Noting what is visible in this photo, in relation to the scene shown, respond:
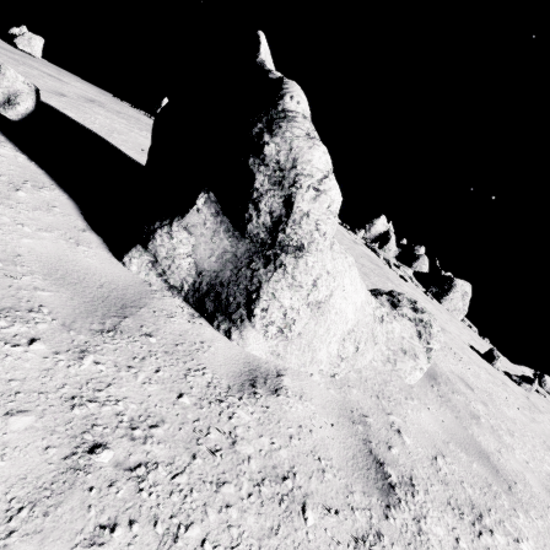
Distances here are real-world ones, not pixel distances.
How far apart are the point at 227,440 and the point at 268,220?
5.79 ft

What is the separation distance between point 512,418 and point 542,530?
3.65 meters

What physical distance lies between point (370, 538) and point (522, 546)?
173cm

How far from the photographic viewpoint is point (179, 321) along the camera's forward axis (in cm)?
319

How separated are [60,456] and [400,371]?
419cm

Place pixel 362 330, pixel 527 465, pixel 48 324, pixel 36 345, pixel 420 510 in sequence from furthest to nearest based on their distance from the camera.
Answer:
1. pixel 527 465
2. pixel 362 330
3. pixel 420 510
4. pixel 48 324
5. pixel 36 345

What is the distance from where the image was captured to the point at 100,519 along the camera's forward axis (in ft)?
5.27

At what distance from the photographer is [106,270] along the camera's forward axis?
3225 mm

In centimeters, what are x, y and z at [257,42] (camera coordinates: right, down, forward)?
(-19, -256, 411)

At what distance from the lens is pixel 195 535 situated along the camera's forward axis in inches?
69.3

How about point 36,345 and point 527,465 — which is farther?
point 527,465

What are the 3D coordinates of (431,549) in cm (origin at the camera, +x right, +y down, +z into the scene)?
(96, 165, 251)

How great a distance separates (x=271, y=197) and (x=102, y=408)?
2.00 meters

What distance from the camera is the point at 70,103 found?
7.49 meters

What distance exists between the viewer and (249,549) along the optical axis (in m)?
1.84

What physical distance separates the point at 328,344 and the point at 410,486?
133 cm

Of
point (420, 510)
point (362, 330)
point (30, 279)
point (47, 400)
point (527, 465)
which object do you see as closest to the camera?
point (47, 400)

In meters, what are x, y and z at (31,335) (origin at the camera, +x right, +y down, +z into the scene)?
(-1.26, 0.30, 2.20)

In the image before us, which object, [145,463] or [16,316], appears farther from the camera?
[16,316]

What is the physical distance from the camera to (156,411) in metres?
2.23

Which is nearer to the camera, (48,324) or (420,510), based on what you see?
(48,324)

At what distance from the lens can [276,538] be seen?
1.97m

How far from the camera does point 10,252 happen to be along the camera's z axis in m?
2.72
